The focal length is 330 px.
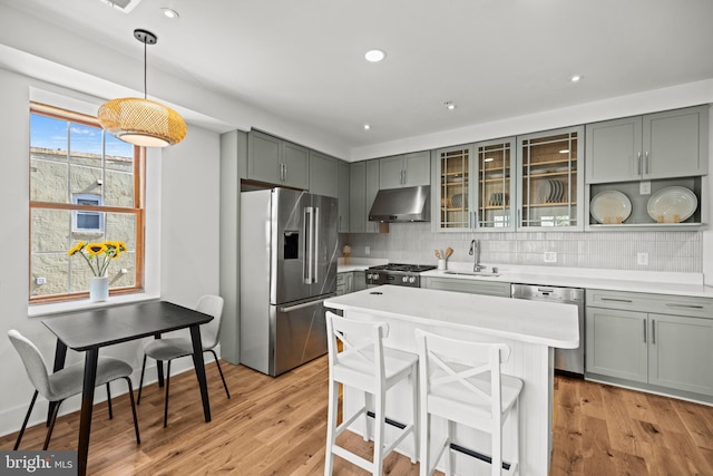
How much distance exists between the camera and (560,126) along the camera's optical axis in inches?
139

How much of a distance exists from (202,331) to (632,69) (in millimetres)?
4251

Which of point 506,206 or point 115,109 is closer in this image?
point 115,109

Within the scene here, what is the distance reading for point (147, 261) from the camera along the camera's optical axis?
3.13 meters

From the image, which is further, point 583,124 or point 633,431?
point 583,124

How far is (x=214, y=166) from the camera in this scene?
3.54 m

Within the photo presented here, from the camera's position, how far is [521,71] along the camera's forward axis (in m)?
2.76

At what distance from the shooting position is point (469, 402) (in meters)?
1.49

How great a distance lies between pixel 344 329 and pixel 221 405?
1.58 meters

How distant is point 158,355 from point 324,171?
2945 mm

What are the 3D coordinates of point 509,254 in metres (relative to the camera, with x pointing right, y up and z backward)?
(1.88, -0.21, -4.11)

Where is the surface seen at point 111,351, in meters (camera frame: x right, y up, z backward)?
(-2.06, -0.96, -2.81)

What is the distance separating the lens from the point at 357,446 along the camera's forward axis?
212 centimetres

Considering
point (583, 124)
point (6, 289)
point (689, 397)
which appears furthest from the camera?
point (583, 124)

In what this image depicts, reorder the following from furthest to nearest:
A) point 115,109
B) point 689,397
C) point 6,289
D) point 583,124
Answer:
point 583,124 > point 689,397 > point 6,289 > point 115,109

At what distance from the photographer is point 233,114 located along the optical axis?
3328mm

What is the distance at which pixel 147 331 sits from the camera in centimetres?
215

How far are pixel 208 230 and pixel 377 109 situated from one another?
220 cm

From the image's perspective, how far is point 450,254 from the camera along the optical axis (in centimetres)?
445

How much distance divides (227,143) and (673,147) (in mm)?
4268

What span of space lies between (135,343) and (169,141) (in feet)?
6.31

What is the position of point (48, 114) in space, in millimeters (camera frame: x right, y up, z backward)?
(-2422, 972, -2629)

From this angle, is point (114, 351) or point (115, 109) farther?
point (114, 351)
